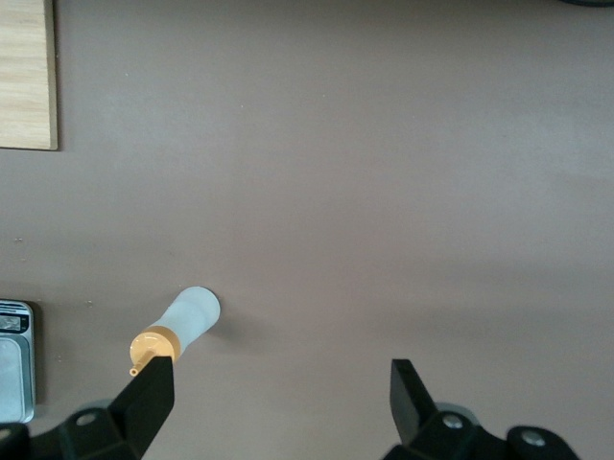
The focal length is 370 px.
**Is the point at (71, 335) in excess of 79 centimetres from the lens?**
nope

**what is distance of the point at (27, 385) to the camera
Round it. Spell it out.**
fifty-eight centimetres

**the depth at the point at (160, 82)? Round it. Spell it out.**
fifty-three centimetres

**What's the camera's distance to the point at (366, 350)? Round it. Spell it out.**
fifty-seven centimetres

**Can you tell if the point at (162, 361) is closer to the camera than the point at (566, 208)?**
yep

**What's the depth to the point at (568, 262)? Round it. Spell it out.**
fifty-four centimetres

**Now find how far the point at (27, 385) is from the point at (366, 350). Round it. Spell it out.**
fifty-four centimetres

